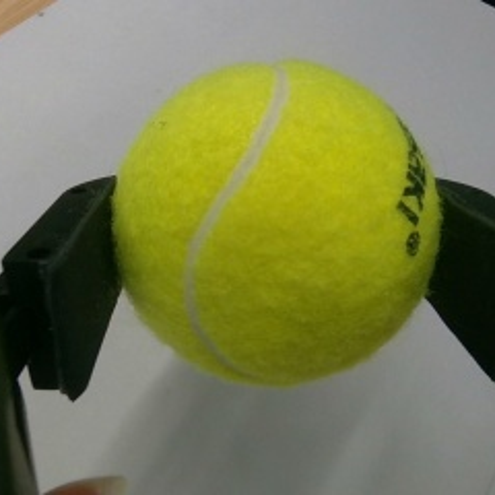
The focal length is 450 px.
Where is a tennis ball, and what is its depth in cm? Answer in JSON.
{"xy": [279, 215], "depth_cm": 7.7}
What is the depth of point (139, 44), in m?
0.245
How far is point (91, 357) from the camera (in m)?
0.090
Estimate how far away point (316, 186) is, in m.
0.077
